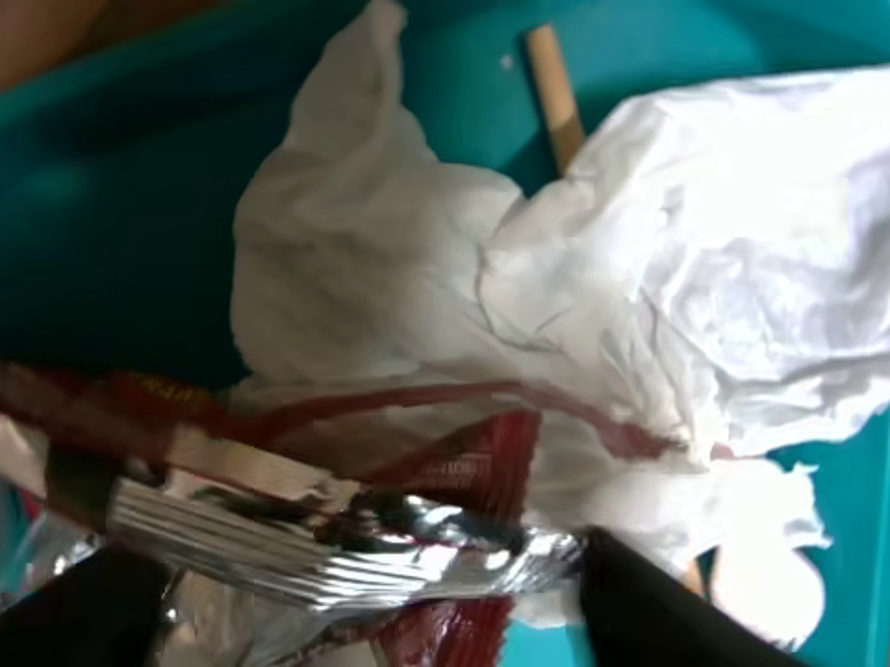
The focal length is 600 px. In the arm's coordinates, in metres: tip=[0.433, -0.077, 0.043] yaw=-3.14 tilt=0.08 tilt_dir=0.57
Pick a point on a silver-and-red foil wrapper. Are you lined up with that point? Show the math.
Silver-and-red foil wrapper: pixel (299, 538)
Spot straight below the gripper: (369, 547)
Error right in the image: about -0.008 m
Error up in the image: about 0.013 m
Image right, in the arm's axes = (cos(yaw), sin(yaw)) = (cos(-3.14), sin(-3.14)) = (-1.000, -0.002)
Image up, in the arm's axes = (-sin(yaw), cos(yaw)) = (0.002, -1.000)
Move = error right * image right + error up * image up = -0.008 * (-1.000, -0.002) + 0.013 * (0.002, -1.000) = (0.008, -0.013) m
New position = tip + move = (0.433, -0.077) + (0.008, -0.013) = (0.441, -0.090) m
Length of the move = sqrt(0.008^2 + (-0.013)^2) = 0.015 m
Lined up (within 0.02 m)? 0.015 < 0.02, so yes
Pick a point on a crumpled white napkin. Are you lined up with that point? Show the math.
Crumpled white napkin: pixel (670, 278)
Spot straight below the gripper: (369, 547)
Error right in the image: about 0.044 m
Error up in the image: about 0.040 m
Image right, in the arm's axes = (cos(yaw), sin(yaw)) = (cos(-3.14), sin(-3.14)) = (-1.000, -0.002)
Image up, in the arm's axes = (-sin(yaw), cos(yaw)) = (0.002, -1.000)
Move = error right * image right + error up * image up = 0.044 * (-1.000, -0.002) + 0.040 * (0.002, -1.000) = (-0.044, -0.040) m
New position = tip + move = (0.433, -0.077) + (-0.044, -0.040) = (0.389, -0.117) m
Length of the move = sqrt((-0.044)^2 + (-0.040)^2) = 0.059 m
Lined up (within 0.02 m)? 0.059 >= 0.02, so no
